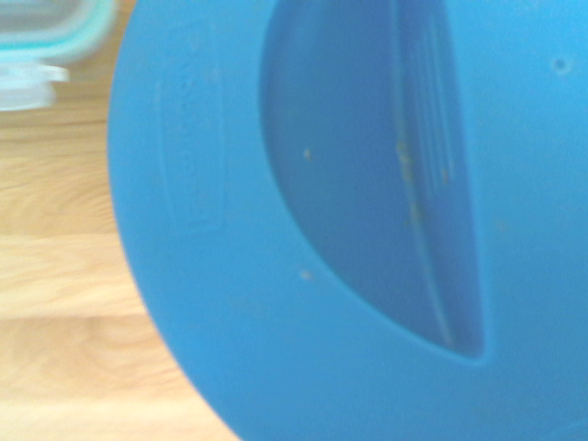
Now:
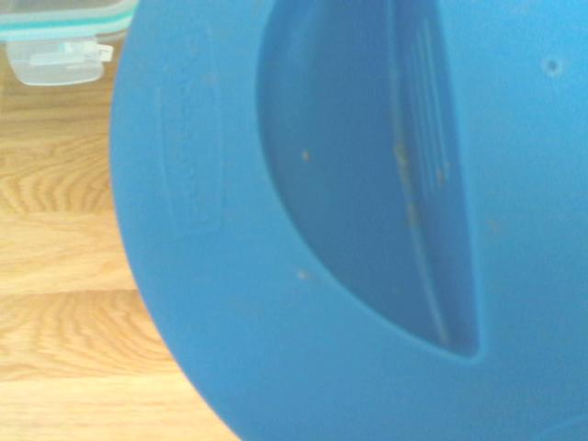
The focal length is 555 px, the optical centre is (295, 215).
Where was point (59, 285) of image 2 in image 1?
[14, 311]
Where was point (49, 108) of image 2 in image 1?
[5, 129]
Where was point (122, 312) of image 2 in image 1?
[77, 341]
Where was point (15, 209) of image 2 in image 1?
out of view
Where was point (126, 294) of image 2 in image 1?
[81, 322]
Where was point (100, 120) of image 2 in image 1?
[57, 141]
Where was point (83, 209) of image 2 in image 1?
[39, 233]
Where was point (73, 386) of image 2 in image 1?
[29, 414]
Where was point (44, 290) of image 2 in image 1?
[0, 317]
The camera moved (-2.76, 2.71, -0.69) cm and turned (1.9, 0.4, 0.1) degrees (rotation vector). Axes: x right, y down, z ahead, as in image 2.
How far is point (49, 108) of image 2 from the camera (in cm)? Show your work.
Same point in image 1: (5, 129)
Lens distortion: small
Corrected for the turn = (5, 129) rotated by (-1.9, -0.4, -0.1) degrees = (1, 148)
Parallax in x = 1 − 49 = -48 px
Pixels from centre = 1 − 295 = -294 px
Depth = (focal length × move right − pixels from centre × move ahead) ÷ parallax = (555 × (-2.76) − (-294) × (-0.69)) ÷ (-48) = (-1531.8 − 202.86) ÷ (-48) = -1734.66 ÷ (-48) = 36.1 cm
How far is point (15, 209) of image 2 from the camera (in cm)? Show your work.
Same point in image 1: out of view, so can't triangulate
Depth by eye ≈ 35.3 cm
